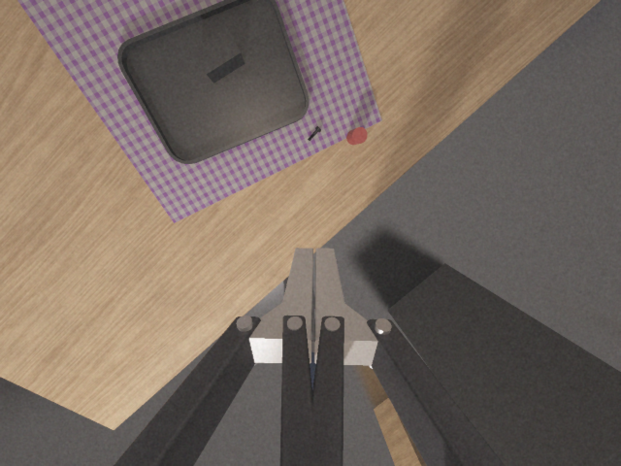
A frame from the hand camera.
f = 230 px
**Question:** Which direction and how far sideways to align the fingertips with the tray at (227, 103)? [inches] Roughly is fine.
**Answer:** Compared with the fingertips, the tray at (227, 103) sits off to the side by 5 in left.

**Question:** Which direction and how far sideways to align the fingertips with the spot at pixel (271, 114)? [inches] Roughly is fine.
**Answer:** Compared with the fingertips, the spot at pixel (271, 114) sits off to the side by 3 in left.

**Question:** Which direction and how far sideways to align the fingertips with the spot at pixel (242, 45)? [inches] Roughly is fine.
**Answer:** Compared with the fingertips, the spot at pixel (242, 45) sits off to the side by 4 in left.

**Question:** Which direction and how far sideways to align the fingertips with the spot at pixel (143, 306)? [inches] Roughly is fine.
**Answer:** Compared with the fingertips, the spot at pixel (143, 306) sits off to the side by 12 in left.

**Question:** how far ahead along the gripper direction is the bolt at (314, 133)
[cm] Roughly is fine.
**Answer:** Projected onto the approach axis, the distance from the fingertips to the bolt at (314, 133) comes to 30 cm.

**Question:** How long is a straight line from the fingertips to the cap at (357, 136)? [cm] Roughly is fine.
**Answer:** Measured at the fingertips, my distance to the cap at (357, 136) is 29 cm.

